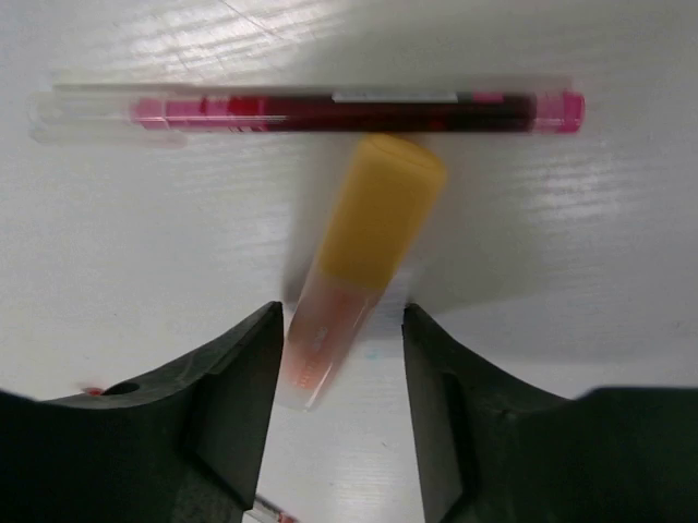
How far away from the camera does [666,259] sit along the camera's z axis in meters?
0.122

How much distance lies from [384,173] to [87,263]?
0.118 m

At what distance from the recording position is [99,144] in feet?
0.409

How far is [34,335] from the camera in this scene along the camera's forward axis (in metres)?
0.182

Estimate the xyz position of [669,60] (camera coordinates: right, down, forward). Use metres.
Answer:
(0.069, -0.044, 0.094)

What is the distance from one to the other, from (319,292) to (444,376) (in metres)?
0.050

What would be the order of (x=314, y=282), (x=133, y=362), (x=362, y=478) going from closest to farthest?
(x=314, y=282) < (x=133, y=362) < (x=362, y=478)

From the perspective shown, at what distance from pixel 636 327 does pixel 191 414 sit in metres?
0.135

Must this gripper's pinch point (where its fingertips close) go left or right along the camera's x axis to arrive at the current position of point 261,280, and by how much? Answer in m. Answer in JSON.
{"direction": "left", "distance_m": 0.028}

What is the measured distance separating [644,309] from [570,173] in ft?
0.183

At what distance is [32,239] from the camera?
0.150m

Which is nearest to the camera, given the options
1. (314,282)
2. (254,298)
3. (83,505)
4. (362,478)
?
(83,505)

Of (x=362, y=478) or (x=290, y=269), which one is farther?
(x=362, y=478)

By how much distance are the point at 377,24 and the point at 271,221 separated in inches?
2.49

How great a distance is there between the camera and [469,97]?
0.102 meters

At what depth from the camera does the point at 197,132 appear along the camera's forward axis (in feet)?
0.390

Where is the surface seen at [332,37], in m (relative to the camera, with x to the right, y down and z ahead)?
(-0.006, -0.052, 0.100)

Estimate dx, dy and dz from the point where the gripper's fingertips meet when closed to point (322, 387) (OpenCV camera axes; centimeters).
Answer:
(-0.8, 3.1, 1.5)

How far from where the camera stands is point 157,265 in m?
0.149

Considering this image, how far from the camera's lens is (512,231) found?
12.4 centimetres

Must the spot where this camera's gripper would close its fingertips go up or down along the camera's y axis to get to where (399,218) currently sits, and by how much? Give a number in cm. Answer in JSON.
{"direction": "up", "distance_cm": 2.9}

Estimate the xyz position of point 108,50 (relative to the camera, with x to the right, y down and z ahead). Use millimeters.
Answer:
(-64, -53, 109)

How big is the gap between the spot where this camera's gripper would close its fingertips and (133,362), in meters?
0.101

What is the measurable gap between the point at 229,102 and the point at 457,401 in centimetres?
9.1

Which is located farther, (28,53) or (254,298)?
(254,298)

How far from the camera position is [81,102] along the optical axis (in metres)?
0.118

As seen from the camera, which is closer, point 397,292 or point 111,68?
point 111,68
